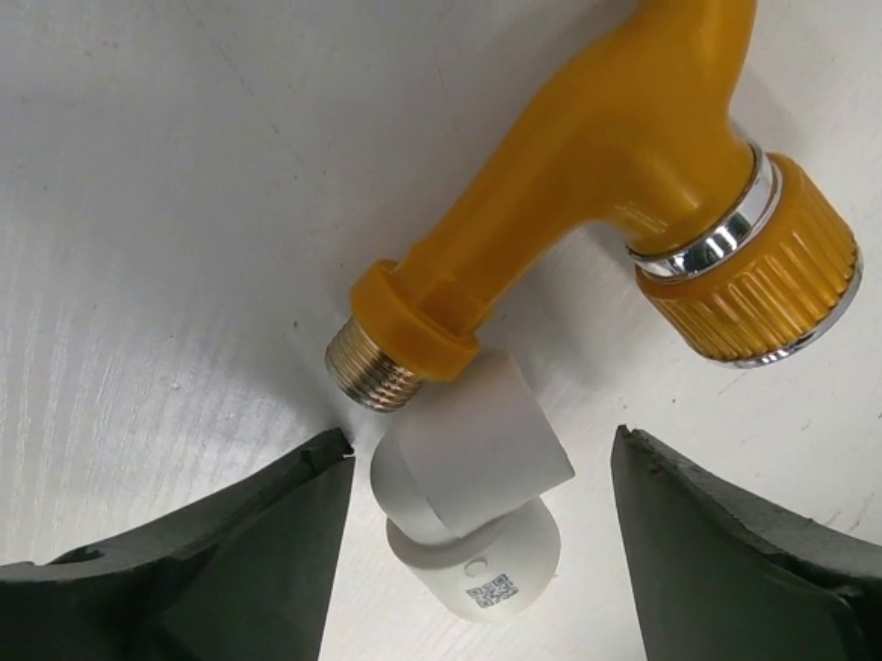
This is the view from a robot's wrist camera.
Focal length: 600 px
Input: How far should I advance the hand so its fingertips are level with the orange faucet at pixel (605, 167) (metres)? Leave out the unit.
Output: 0.008
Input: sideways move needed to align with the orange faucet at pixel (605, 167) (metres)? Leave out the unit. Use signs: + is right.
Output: 0.021
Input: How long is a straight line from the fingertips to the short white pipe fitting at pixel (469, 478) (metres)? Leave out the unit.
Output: 0.033
